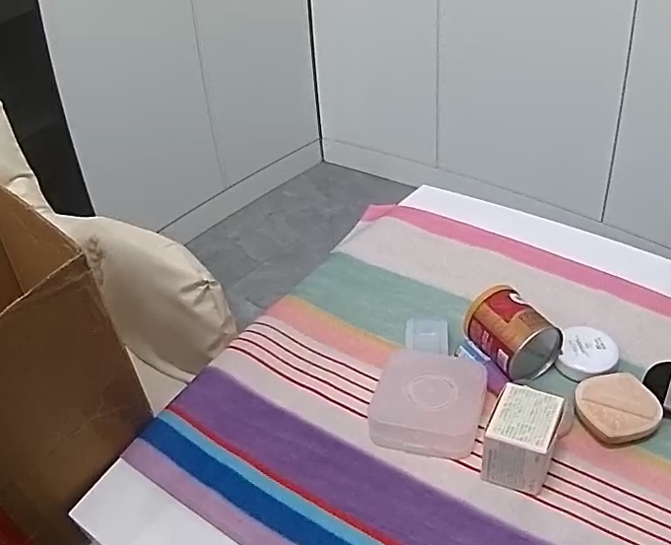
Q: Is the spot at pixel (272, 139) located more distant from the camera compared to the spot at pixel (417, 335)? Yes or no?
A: yes
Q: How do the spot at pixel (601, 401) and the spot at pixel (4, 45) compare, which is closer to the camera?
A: the spot at pixel (601, 401)
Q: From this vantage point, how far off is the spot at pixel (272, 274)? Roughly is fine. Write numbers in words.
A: fifty-seven inches
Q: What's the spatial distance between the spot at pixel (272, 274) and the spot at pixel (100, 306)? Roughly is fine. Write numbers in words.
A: forty-one inches
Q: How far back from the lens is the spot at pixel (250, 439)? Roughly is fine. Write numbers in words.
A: eighteen inches
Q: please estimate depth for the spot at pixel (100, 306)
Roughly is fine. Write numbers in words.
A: sixteen inches
